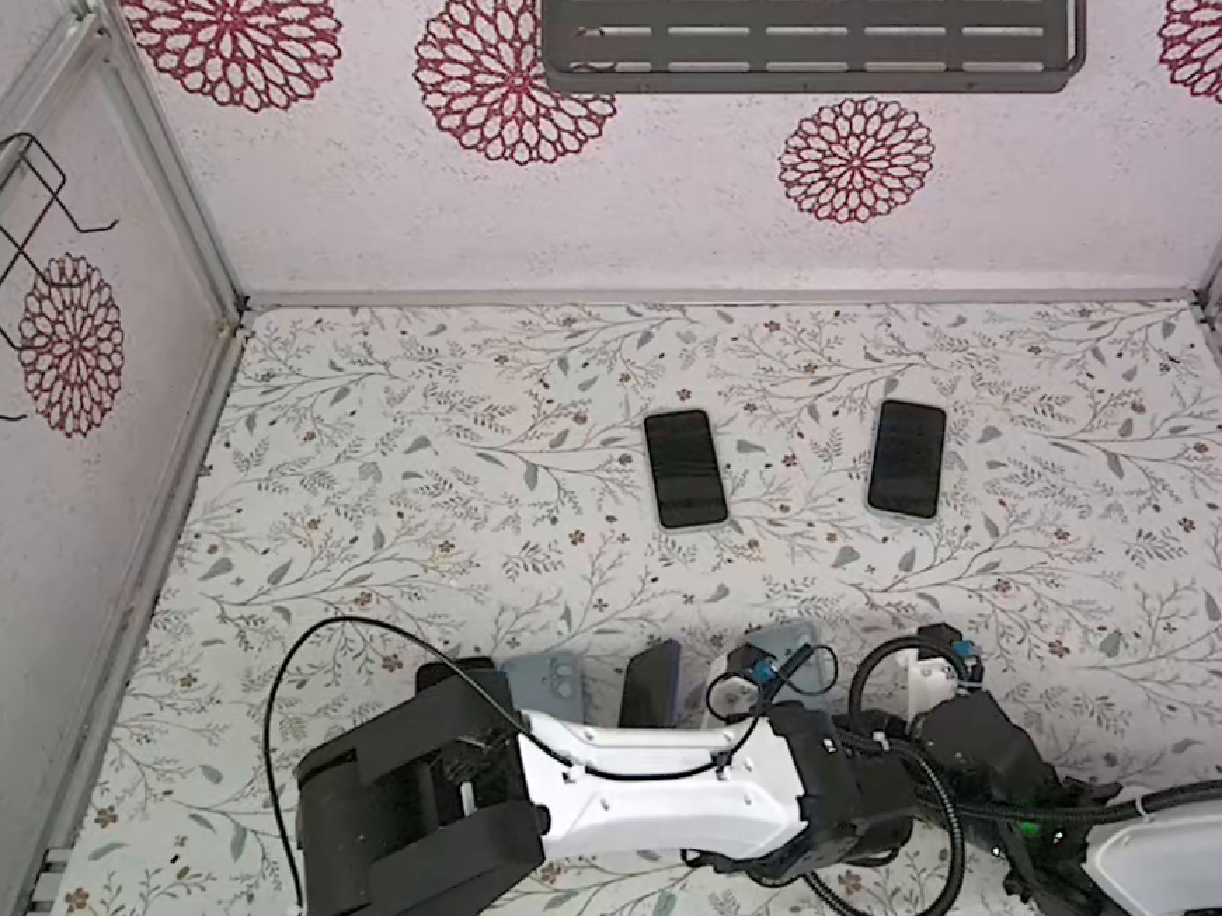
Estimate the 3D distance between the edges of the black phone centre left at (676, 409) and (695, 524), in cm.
12.9
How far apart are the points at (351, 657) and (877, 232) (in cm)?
73.9
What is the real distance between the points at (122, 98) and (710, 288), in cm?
65.7
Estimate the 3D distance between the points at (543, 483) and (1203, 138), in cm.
79.6
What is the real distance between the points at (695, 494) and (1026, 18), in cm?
54.6
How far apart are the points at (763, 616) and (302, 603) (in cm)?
43.7
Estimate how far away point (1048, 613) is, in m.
0.984
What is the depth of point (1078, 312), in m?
1.232
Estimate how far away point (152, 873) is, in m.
0.834
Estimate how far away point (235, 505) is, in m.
1.057
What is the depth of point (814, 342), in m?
1.202
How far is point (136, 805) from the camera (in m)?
0.865
